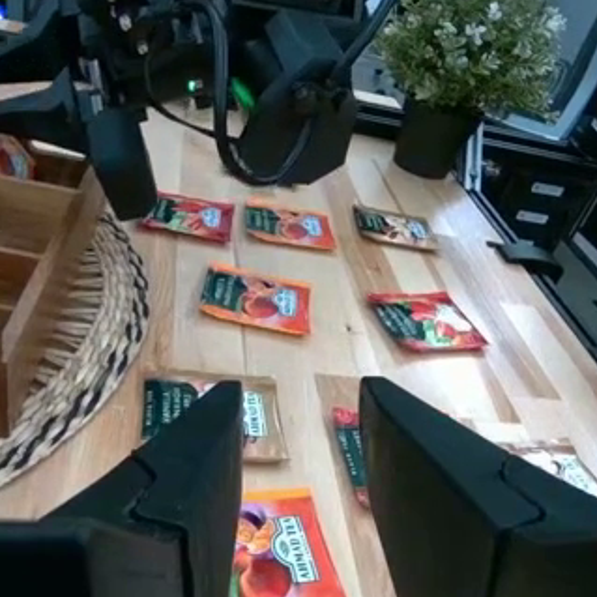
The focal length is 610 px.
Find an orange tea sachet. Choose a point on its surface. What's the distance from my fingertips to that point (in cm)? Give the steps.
Where the fingertips would meet: pixel (307, 409), depth: about 11.0 cm
Orange tea sachet: pixel (249, 298), depth: about 42.0 cm
Ahead = object depth - fingertip depth = 42.0 - 11.0 = 31.0 cm
Right of the fingertips: about -1.1 cm
Down from the fingertips: about -2.2 cm
Straight-line distance = sqrt(ahead^2 + right^2 + down^2) = sqrt(31.0^2 + (-1.1)^2 + (-2.2)^2) = 31.1 cm
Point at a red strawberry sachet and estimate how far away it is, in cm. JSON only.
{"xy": [195, 216], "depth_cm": 49.0}
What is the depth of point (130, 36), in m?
0.31
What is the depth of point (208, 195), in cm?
53.2
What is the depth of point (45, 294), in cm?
30.7
